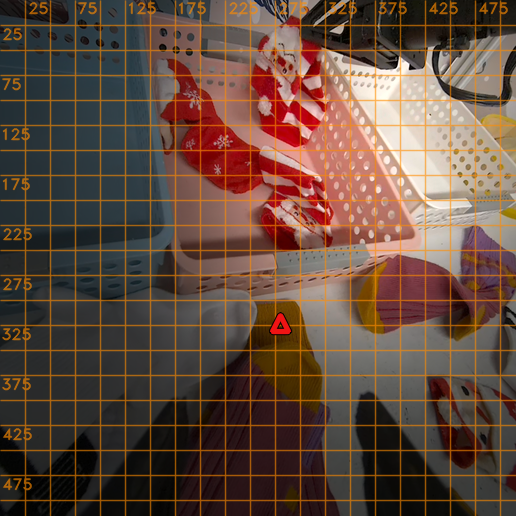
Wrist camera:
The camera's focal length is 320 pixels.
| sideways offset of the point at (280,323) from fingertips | Right 0.010 meters. |
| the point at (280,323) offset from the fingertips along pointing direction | 0.145 meters. |
